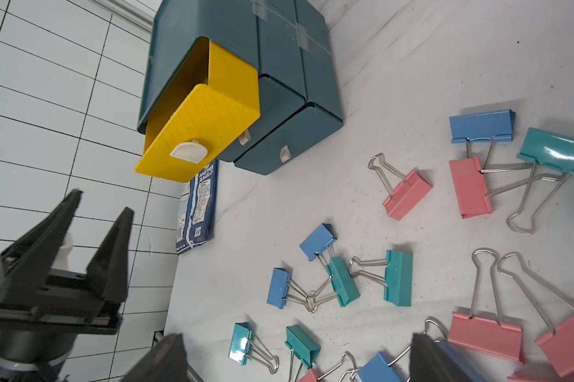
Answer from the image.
Question: When adding a border on one side to centre the pink binder clip at pixel (492, 337), which side is left without a border, right or left?
Answer: Left

Question: Someone meant to say 'the right one' of the blue clip at pixel (320, 241) and the pink binder clip at pixel (492, 337), as the camera sees them, but said 'the left one' by mistake. Which did they intend, the pink binder clip at pixel (492, 337) or the blue clip at pixel (320, 241)?
Answer: The pink binder clip

Question: Starting at the camera, which would the arm touch after the longer straight move, the pink binder clip at pixel (492, 337) or the blue clip at pixel (320, 241)?
Answer: The blue clip

Question: Would the pink binder clip at pixel (492, 337) lead if the pink binder clip at pixel (492, 337) and the blue clip at pixel (320, 241) got reeled in toward the camera together?
Answer: Yes

